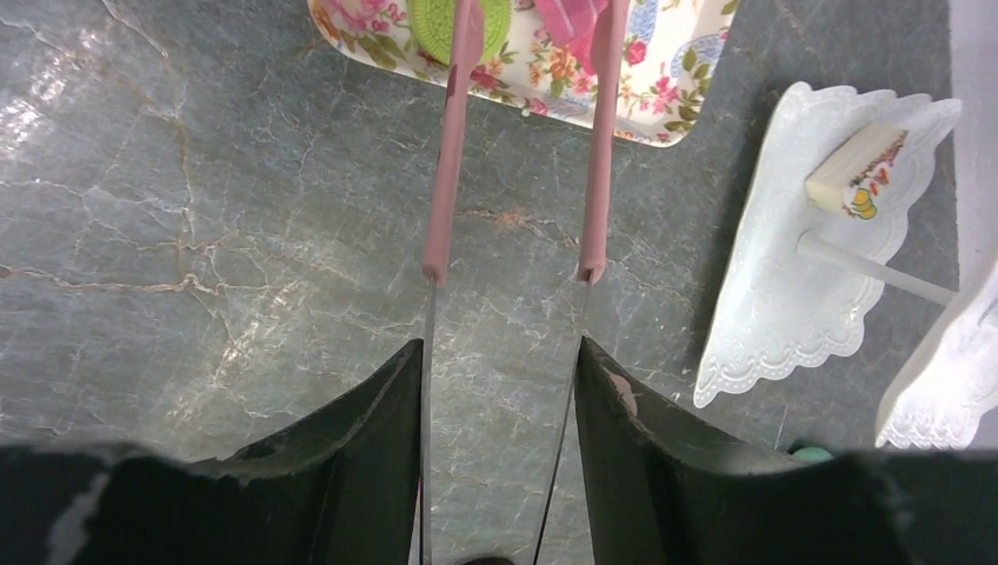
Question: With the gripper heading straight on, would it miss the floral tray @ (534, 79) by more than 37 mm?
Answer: No

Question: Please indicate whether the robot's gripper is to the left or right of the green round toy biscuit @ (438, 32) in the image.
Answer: right

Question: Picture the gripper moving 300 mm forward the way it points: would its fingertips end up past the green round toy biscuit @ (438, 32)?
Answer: Yes

